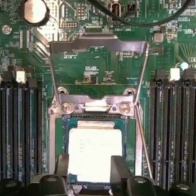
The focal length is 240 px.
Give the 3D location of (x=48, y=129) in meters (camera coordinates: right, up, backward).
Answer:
(-0.041, -0.026, -0.197)

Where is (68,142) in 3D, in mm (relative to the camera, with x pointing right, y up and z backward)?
(-24, -36, -192)

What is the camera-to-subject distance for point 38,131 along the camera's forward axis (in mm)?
196

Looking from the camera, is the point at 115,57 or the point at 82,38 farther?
the point at 115,57

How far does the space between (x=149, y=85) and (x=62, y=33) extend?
3.22 inches

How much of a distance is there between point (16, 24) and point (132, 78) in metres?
0.105

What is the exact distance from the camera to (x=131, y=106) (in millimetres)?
194

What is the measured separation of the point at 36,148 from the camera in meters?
0.197

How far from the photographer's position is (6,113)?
0.195 m

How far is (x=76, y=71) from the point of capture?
7.77 inches

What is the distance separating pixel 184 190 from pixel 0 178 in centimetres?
15.4

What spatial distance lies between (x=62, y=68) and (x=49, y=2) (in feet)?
0.183

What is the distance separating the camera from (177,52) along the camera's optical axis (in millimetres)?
198

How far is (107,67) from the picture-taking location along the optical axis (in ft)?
0.648

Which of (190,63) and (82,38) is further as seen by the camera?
(190,63)

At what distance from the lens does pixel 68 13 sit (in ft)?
0.640

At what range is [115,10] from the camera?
185 millimetres

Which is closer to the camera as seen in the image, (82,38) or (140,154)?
(82,38)

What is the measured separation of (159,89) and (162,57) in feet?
0.086

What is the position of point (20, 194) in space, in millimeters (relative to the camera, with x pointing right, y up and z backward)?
(-34, -42, -102)

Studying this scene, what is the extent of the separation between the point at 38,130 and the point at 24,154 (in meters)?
0.024
